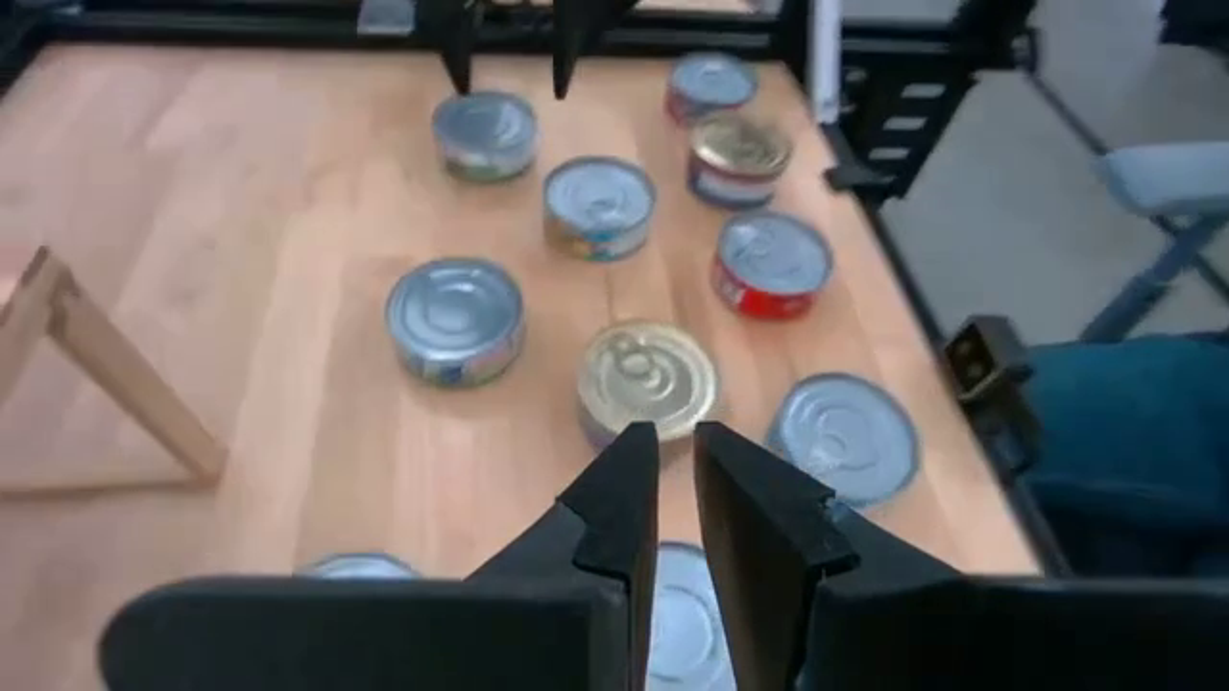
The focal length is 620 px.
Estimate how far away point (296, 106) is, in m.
0.549
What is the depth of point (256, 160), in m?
0.503
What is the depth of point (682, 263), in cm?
48.4
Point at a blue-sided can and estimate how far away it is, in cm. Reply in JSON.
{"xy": [600, 192], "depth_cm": 47.5}
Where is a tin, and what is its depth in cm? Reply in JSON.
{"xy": [454, 308], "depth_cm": 39.6}
